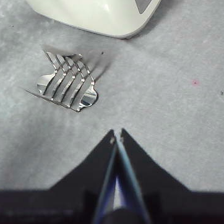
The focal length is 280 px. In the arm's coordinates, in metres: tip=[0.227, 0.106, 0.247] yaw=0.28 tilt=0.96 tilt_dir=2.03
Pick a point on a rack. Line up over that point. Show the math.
Rack: at (66, 82)
Going straight down, the gripper lands at: (168, 218)
Error right in the image ~ -0.142 m
Error up in the image ~ 0.199 m
Image right, in the arm's axes = (cos(yaw), sin(yaw)) = (cos(0.28), sin(0.28)) = (0.961, 0.276)
Image up, in the arm's axes = (-sin(yaw), cos(yaw)) = (-0.276, 0.961)
Move = error right * image right + error up * image up = -0.142 * (0.961, 0.276) + 0.199 * (-0.276, 0.961) = (-0.191, 0.152) m
Goal = tip + move = (0.227, 0.106) + (-0.191, 0.152) = (0.036, 0.258) m
Distance to move = sqrt((-0.191)**2 + 0.152**2) = 0.244 m
Already lined up (within 0.02 m)? 0.244 >= 0.02, so no
